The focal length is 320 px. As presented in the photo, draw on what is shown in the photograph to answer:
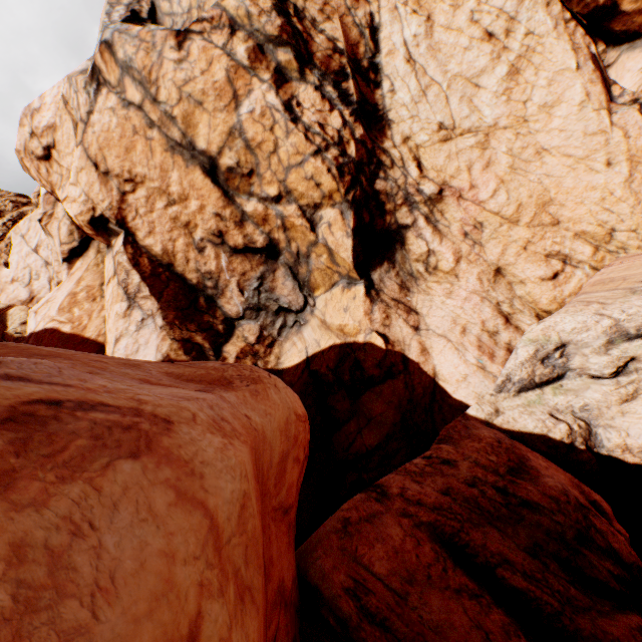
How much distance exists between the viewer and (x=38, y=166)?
58.3ft

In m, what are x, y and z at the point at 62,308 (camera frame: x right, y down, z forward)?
(-14.46, -0.70, 17.97)

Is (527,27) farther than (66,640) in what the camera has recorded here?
Yes

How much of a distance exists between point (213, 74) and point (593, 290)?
16527 millimetres

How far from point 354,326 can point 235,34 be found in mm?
12975

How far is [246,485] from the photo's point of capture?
2.79 m

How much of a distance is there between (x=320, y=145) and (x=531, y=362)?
37.0ft

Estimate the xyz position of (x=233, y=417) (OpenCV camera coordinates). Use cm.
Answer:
(-112, 124, 410)

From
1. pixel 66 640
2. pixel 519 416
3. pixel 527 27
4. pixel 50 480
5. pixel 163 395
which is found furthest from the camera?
pixel 527 27

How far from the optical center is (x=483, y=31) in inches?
581

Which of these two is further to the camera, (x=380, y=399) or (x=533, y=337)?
(x=380, y=399)

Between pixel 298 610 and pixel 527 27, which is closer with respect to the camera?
pixel 298 610

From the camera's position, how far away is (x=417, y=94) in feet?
49.2

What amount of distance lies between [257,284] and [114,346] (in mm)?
7174

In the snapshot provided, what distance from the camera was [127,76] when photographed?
13820 mm

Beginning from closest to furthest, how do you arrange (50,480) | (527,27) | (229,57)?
(50,480), (229,57), (527,27)

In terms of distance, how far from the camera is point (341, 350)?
1430cm

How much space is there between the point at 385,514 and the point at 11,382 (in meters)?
7.54

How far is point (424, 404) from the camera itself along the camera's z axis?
11.8 metres

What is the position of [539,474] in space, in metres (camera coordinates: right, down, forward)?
(4.91, 3.47, 7.23)

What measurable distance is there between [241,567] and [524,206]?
16.3 meters

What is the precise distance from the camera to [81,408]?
81.2 inches

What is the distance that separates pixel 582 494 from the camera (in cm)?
785
